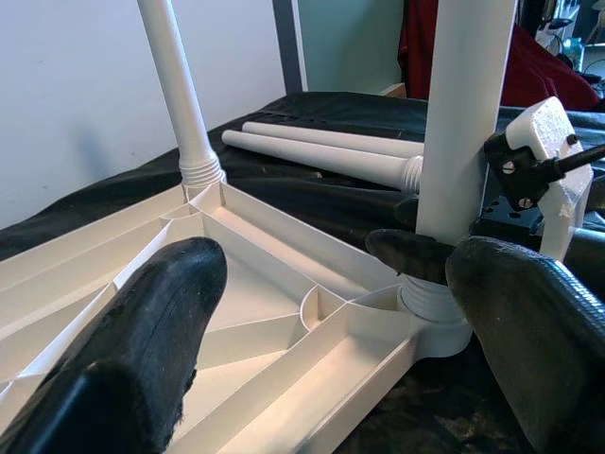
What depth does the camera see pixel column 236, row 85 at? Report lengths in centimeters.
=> 82.7 centimeters
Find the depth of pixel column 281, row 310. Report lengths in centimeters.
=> 27.7 centimeters
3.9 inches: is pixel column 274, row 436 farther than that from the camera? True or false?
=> True
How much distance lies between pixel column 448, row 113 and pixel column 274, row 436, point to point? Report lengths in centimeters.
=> 18.9 centimeters
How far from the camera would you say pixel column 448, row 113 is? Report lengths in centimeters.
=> 18.4 centimeters
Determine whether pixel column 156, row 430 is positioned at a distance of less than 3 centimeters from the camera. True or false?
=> False
